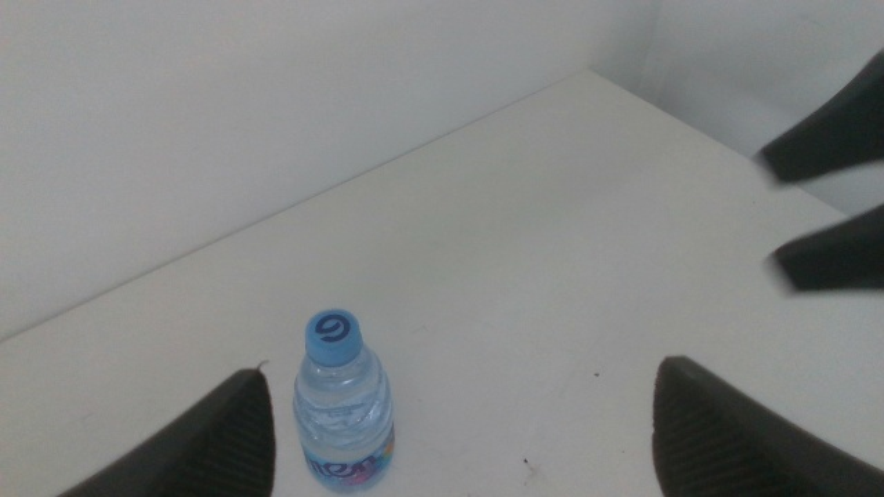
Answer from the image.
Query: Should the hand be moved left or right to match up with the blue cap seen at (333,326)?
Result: Relative to the end effector, the blue cap seen at (333,326) falls on the left.
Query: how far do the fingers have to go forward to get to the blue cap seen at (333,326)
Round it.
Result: The axial distance from the jaws to the blue cap seen at (333,326) is 22 cm.
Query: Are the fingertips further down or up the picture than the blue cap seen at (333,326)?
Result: In the picture, the fingertips appear further down.
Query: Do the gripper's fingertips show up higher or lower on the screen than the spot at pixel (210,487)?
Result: In the photo, the gripper's fingertips appear higher than the spot at pixel (210,487).
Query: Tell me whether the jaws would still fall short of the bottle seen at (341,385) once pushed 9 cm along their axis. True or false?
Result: true
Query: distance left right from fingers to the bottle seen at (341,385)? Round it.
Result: The sideways correction needed to align the end effector with the bottle seen at (341,385) is 6 cm left.
